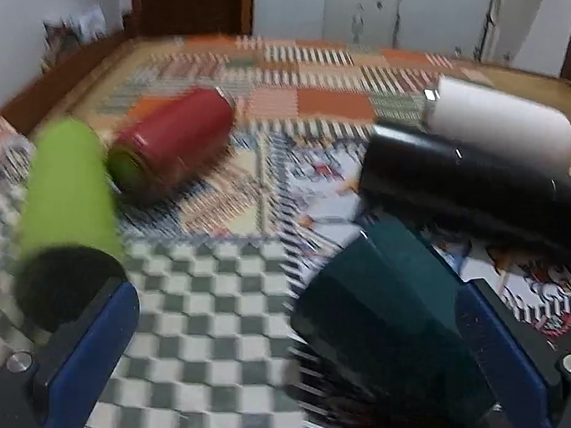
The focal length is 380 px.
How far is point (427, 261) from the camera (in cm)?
13.7
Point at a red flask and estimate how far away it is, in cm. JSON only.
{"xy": [160, 150], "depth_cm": 24.9}
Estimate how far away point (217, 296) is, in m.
0.205
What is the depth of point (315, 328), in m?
0.139
